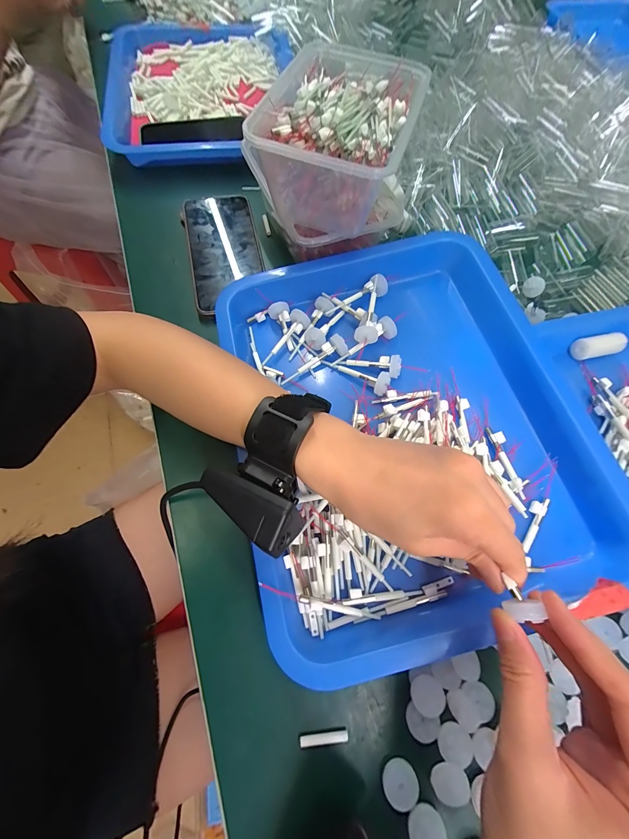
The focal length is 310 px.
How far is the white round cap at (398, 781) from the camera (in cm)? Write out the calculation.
Opposite edges: (394, 757), (405, 813)
Actual size across the line of sight: about 3.5 cm
Size in the image = sqrt((405 - 394)^2 + (813 - 757)^2) = 57 px
Distance from the camera = focal length * actual size / size in the image = 310 * 3.5 / 57 = 19.0 cm
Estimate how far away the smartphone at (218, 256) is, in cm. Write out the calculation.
Opposite edges: (192, 200), (211, 317)
Actual size across the line of sight: about 13.1 cm
Size in the image = sqrt((211 - 192)^2 + (317 - 200)^2) = 119 px
Distance from the camera = focal length * actual size / size in the image = 310 * 13.1 / 119 = 34.1 cm
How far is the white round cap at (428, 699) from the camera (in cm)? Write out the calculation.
Opposite edges: (428, 674), (428, 718)
Actual size across the line of sight: about 2.9 cm
Size in the image = 718 - 674 = 44 px
Distance from the camera = focal length * actual size / size in the image = 310 * 2.9 / 44 = 20.4 cm
